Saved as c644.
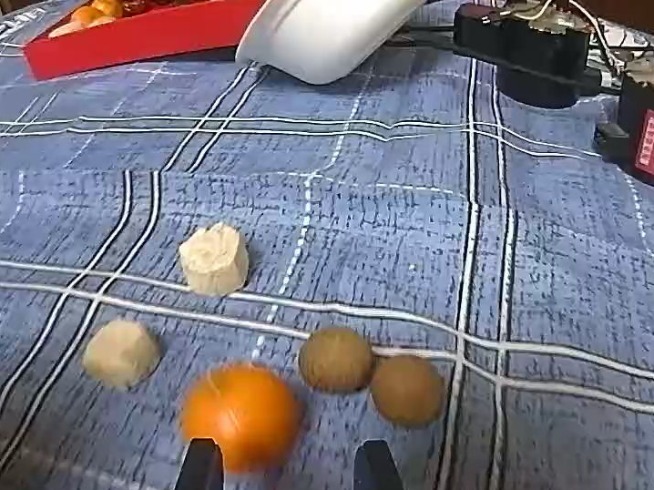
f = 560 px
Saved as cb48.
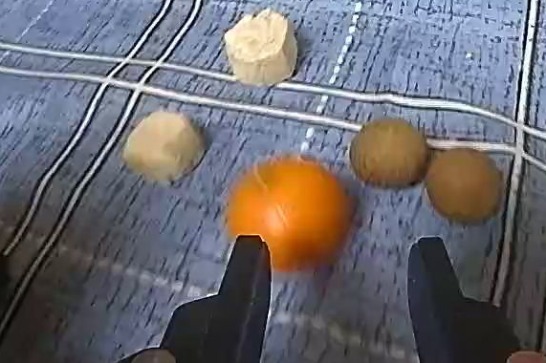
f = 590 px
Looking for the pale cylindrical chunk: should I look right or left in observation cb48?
left
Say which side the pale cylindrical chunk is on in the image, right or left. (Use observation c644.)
left
